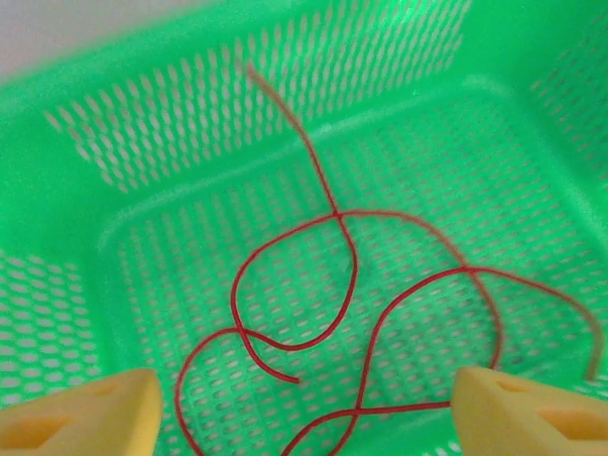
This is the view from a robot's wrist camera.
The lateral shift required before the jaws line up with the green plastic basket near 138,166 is 0.101 m to the left.
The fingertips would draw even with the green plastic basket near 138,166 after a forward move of 0.168 m.
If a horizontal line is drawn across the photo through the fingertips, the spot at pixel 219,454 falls below it.
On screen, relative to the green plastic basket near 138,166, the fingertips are lower.
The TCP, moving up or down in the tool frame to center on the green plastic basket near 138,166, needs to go 0.008 m up.
